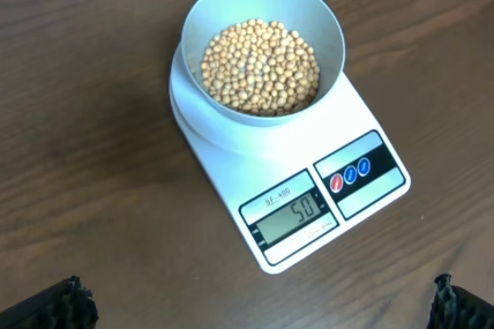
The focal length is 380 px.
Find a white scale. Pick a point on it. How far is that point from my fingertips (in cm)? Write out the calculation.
Where the fingertips would meet: pixel (261, 306), depth ≈ 9.5 cm
White scale: pixel (306, 173), depth ≈ 31.2 cm
Ahead = object depth - fingertip depth = 31.2 - 9.5 = 21.7 cm
Right of the fingertips ≈ 3.5 cm
Down from the fingertips ≈ -3.4 cm
Distance = √(ahead² + right² + down²) = √(21.7² + 3.5² + (-3.4)²) = 22.2 cm
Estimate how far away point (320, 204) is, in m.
0.31
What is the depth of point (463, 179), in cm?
34.8
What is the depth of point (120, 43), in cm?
35.1
